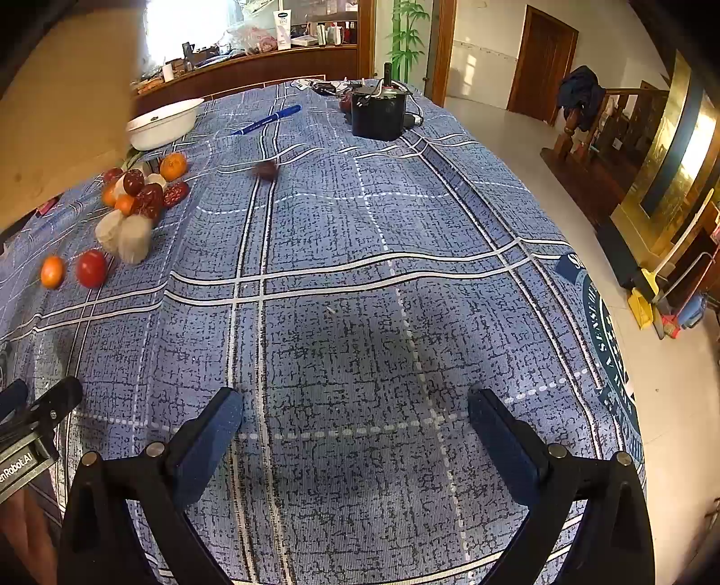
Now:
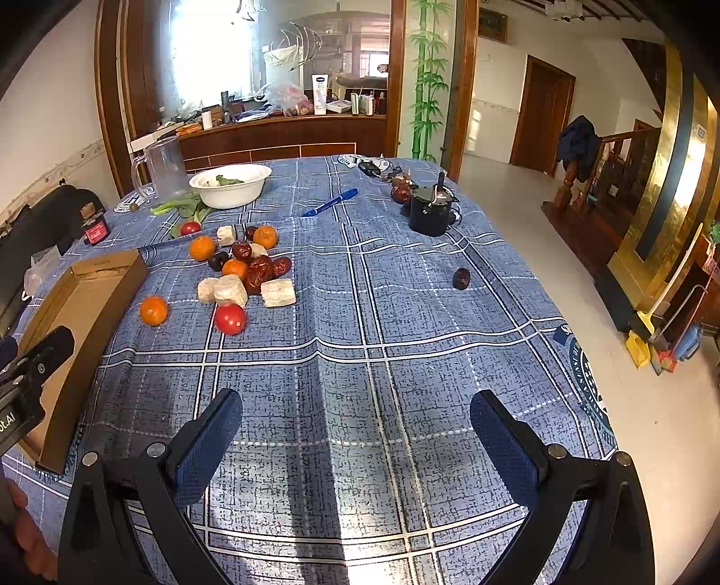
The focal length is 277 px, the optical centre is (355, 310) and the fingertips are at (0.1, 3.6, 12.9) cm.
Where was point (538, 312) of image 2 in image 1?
[530, 230]
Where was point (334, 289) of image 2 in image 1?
[226, 209]
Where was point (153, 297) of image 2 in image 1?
[56, 254]
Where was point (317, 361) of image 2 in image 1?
[163, 305]
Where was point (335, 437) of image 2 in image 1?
[160, 419]
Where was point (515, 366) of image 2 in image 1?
[484, 317]
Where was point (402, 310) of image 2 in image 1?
[303, 225]
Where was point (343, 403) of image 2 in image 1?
[186, 367]
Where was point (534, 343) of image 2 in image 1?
[524, 276]
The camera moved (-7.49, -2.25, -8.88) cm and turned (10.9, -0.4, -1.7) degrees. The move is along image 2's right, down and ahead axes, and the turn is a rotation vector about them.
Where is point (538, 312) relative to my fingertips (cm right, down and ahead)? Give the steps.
Match in image 1: (530, 230)
Lens distortion: too large to triangulate
Estimated depth ~ 24.7 cm
Right of the camera ~ 19.4 cm
Down from the camera ~ 0.3 cm
From the fingertips = (right, down, depth) - fingertips = (19.4, 0.3, 24.7) - (0.1, 3.6, 12.9) = (19.3, -3.3, 11.8) cm
If I closed now, would that point be between the fingertips? no
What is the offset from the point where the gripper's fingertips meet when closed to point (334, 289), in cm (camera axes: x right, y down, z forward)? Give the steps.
Match in image 1: (226, 209)
Lens distortion: too large to triangulate
Estimated depth ~ 28.8 cm
Right of the camera = (x - centre x) * depth / focal length = (334 - 355) * 28.8 / 277 = -2.2 cm
Down from the camera = (y - centre y) * depth / focal length = (289 - 310) * 28.8 / 277 = -2.2 cm
From the fingertips = (right, down, depth) - fingertips = (-2.2, -2.2, 28.8) - (0.1, 3.6, 12.9) = (-2.3, -5.8, 15.9) cm
If I closed now, would that point be between the fingertips? no
